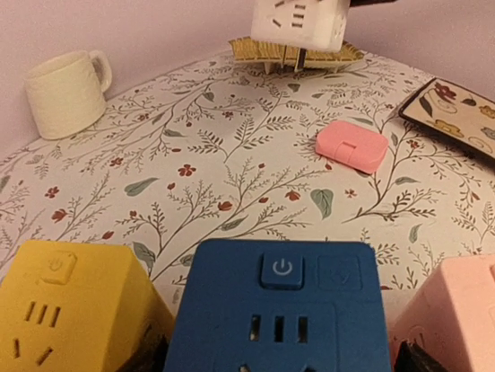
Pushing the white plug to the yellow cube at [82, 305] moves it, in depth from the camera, closer
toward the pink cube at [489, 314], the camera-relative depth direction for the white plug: closer
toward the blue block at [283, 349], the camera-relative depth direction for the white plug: closer
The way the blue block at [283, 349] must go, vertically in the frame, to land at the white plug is up.
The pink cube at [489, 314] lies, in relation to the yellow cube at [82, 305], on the right side of it in the image.
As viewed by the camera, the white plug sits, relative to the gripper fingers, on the right.
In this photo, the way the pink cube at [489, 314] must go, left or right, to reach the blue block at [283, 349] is left.
